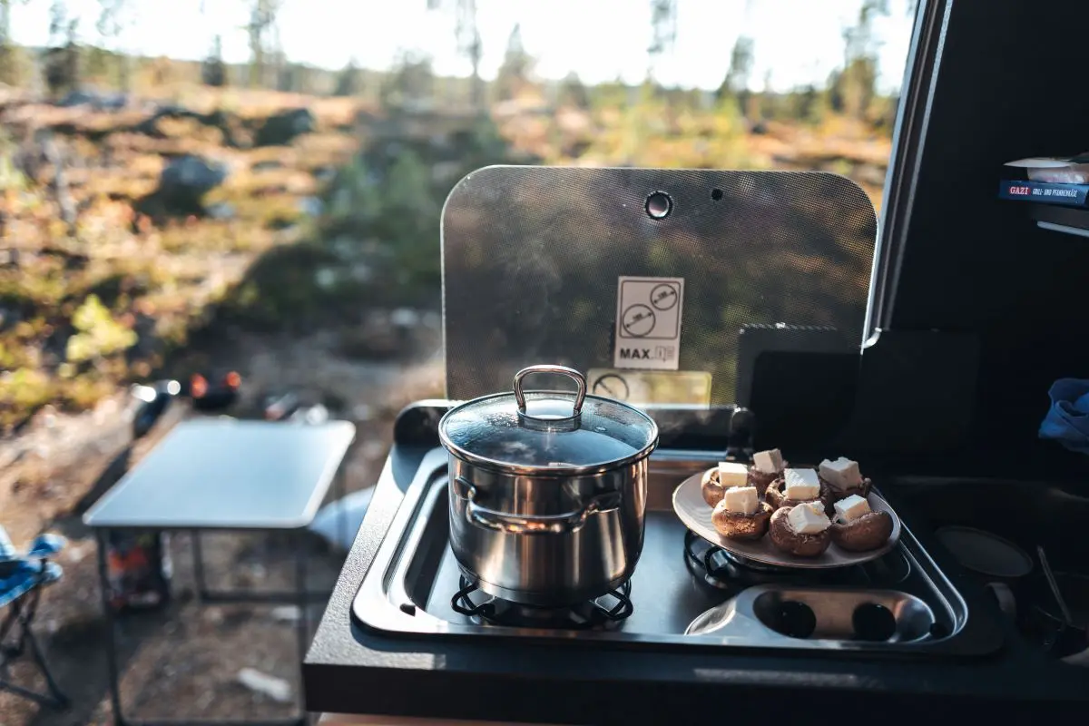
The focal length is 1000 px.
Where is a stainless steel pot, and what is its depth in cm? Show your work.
Position in the image: (548, 490)
Endpoints: (545, 366), (548, 605)
Size in the image = sqrt((548 - 545)^2 + (605 - 366)^2) = 239 px
Physical size ≈ 18.4 cm
Distance = focal length * physical size / size in the image = 1000 * 18.4 / 239 = 77.0 cm
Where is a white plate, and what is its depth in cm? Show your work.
Position in the image: (762, 545)
Endpoints: (677, 515), (887, 552)
Size in the image = sqrt((887 - 677)^2 + (552 - 515)^2) = 213 px
Physical size ≈ 18.1 cm
Distance = focal length * physical size / size in the image = 1000 * 18.1 / 213 = 85.0 cm
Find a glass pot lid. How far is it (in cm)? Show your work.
Position in the image: (548, 429)
Endpoints: (439, 425), (657, 431)
Size in the image = sqrt((657 - 439)^2 + (431 - 425)^2) = 218 px
Physical size ≈ 17.3 cm
Distance = focal length * physical size / size in the image = 1000 * 17.3 / 218 = 79.4 cm
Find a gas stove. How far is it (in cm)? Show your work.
Position in the image: (665, 588)
Endpoints: (369, 571), (966, 610)
Size in the image = sqrt((966 - 369)^2 + (610 - 571)^2) = 598 px
Physical size ≈ 49.0 cm
Distance = focal length * physical size / size in the image = 1000 * 49.0 / 598 = 81.9 cm
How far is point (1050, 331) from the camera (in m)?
1.079
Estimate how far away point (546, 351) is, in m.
1.052
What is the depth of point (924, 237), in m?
1.057
